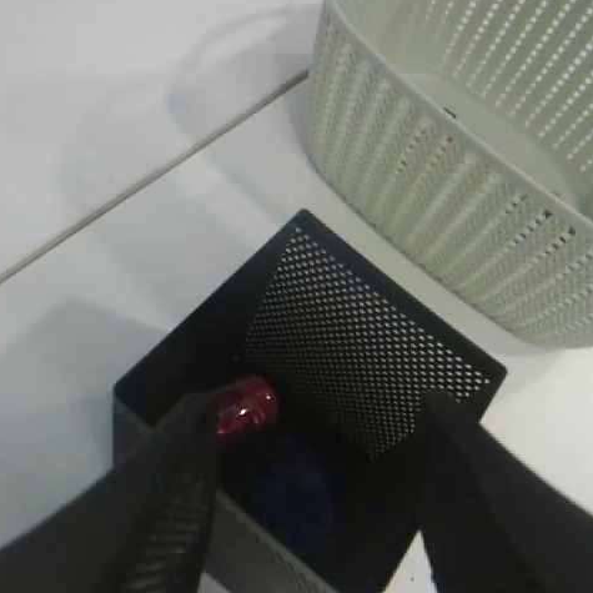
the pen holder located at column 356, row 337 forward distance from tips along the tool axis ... 69mm
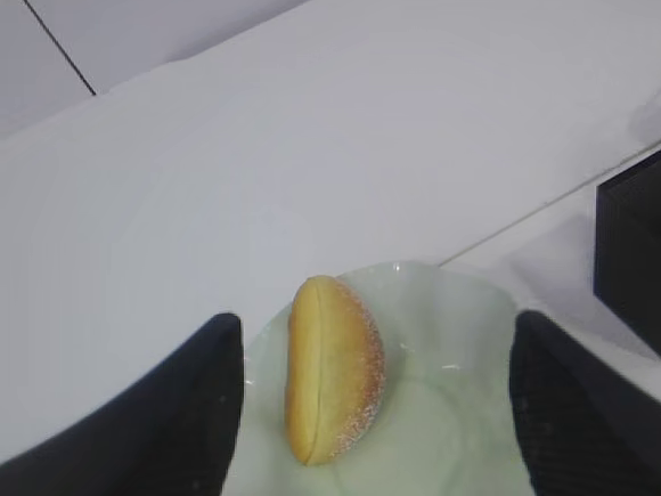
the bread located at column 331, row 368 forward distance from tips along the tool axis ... 185mm
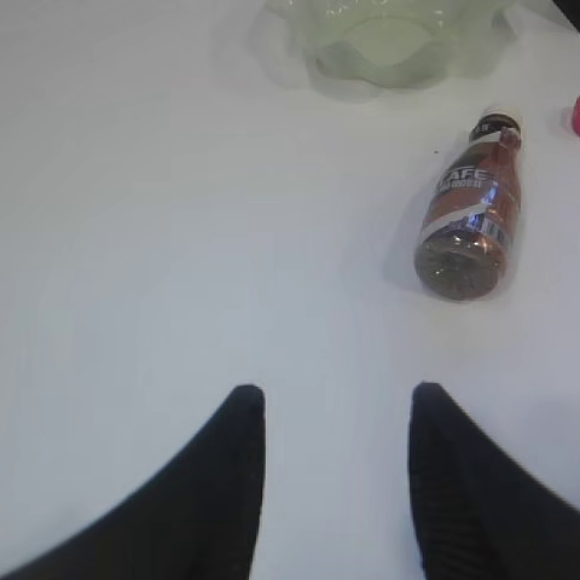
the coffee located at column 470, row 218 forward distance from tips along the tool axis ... 250mm
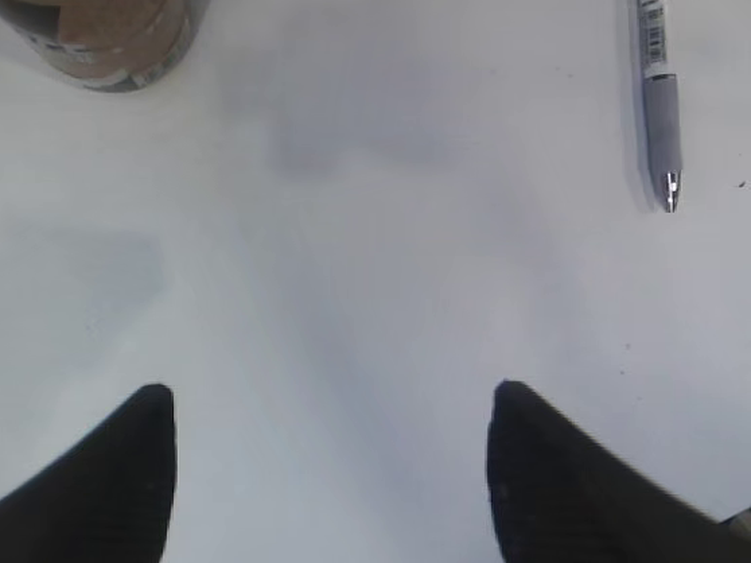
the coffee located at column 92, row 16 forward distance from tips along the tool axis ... 91mm
